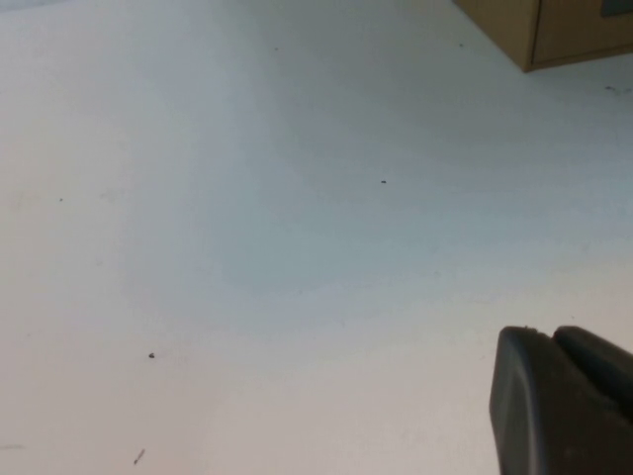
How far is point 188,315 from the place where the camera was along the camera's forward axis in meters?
0.276

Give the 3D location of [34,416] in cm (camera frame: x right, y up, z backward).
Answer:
(-11.2, -7.0, -24.6)

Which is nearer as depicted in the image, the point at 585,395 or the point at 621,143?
the point at 585,395

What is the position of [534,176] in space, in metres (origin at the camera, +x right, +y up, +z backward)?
(0.118, 0.036, -0.318)

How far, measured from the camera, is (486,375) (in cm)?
23.8

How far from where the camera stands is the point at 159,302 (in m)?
0.284

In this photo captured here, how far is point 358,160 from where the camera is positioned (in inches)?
13.57

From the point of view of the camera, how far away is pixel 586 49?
376 mm

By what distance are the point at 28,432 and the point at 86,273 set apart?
0.086 m

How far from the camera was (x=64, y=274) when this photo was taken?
304mm

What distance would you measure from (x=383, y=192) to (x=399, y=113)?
78 millimetres

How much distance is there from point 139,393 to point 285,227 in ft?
0.360

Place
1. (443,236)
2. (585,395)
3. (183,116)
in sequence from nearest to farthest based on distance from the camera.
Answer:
1. (585,395)
2. (443,236)
3. (183,116)

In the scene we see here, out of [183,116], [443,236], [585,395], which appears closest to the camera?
[585,395]

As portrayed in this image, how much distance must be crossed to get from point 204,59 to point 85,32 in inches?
5.30

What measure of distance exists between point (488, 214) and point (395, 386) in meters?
0.110

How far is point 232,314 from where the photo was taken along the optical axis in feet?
0.897

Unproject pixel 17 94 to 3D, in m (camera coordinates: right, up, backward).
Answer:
(-0.218, 0.113, -0.450)

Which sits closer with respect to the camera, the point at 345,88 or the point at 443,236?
the point at 443,236

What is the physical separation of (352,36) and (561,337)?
15.37 inches

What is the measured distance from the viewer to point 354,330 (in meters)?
0.260

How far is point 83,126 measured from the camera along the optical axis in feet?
1.334

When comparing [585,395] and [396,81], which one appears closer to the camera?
[585,395]
